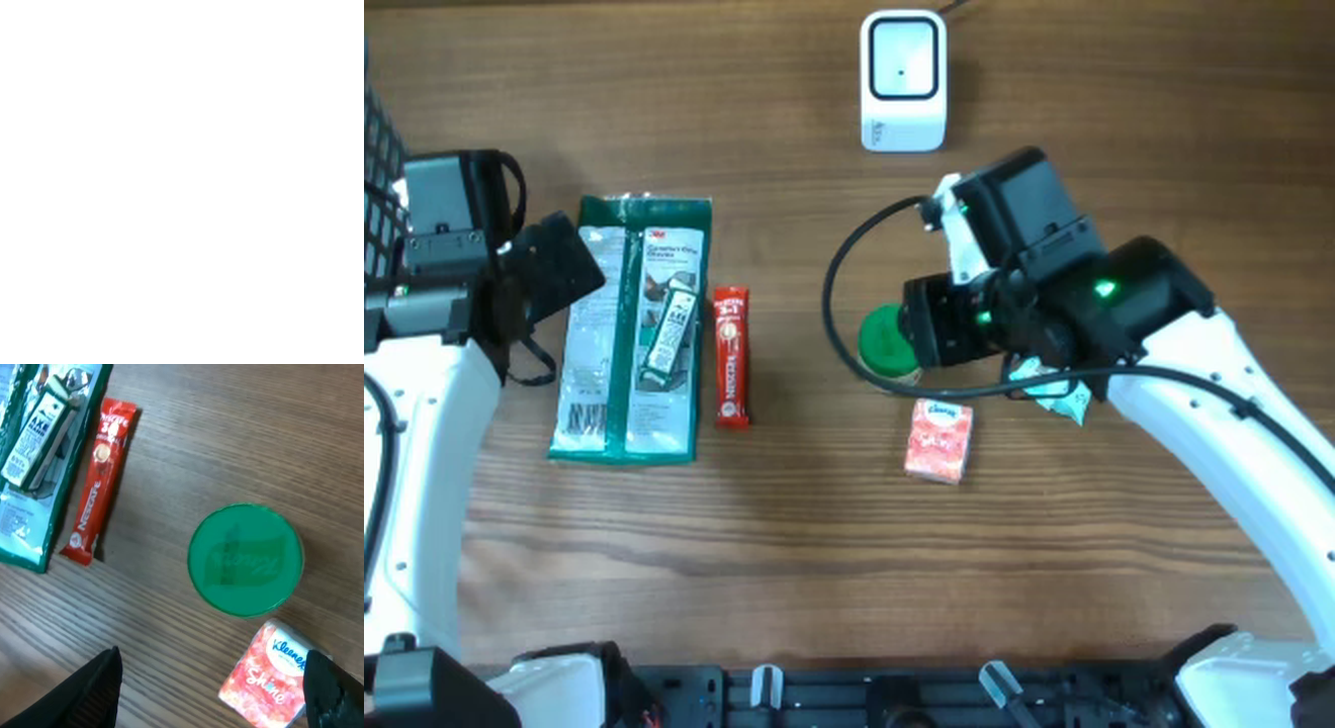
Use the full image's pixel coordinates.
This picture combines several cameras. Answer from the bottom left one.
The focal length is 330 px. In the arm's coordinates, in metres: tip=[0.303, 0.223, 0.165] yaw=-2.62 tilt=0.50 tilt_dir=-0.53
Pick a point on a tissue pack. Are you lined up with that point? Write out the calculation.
Tissue pack: at (264, 673)
Where the gripper would land: (255, 608)
Offset right in the image ~ -0.001 m
Offset up in the image ~ -0.058 m
Image right, in the arm's axes = (cos(yaw), sin(yaw)) = (cos(-2.62), sin(-2.62)) = (-0.867, -0.498)
Image up, in the arm's axes = (-sin(yaw), cos(yaw)) = (0.498, -0.867)
Move = offset right * image right + offset up * image up = -0.001 * (-0.867, -0.498) + (-0.058) * (0.498, -0.867) = (-0.028, 0.051) m
New position = tip + move = (0.303, 0.223) + (-0.028, 0.051) = (0.275, 0.274) m
Length of the move = sqrt((-0.028)**2 + 0.051**2) = 0.058 m
Lined up (within 0.02 m)? 0.058 >= 0.02, so no
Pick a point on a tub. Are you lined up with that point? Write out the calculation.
Tub: at (246, 559)
Where the gripper would land: (255, 608)
Offset right in the image ~ -0.005 m
Offset up in the image ~ 0.027 m
Image right, in the arm's axes = (cos(yaw), sin(yaw)) = (cos(-2.62), sin(-2.62)) = (-0.867, -0.498)
Image up, in the arm's axes = (-sin(yaw), cos(yaw)) = (0.498, -0.867)
Move = offset right * image right + offset up * image up = -0.005 * (-0.867, -0.498) + 0.027 * (0.498, -0.867) = (0.018, -0.021) m
New position = tip + move = (0.303, 0.223) + (0.018, -0.021) = (0.321, 0.202) m
Length of the move = sqrt(0.018**2 + (-0.021)**2) = 0.028 m
Lined up (within 0.02 m)? 0.028 >= 0.02, so no
